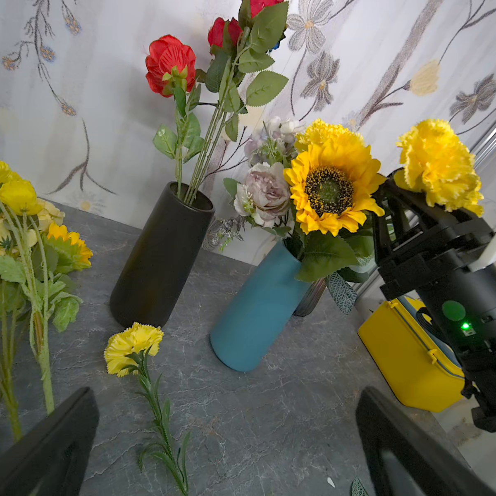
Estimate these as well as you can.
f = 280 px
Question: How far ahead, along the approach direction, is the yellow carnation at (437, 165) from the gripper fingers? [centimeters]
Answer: around 16.4 centimeters

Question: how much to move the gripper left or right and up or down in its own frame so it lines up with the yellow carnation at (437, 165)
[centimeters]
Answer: 17.2 centimeters to the right; 4.1 centimeters up

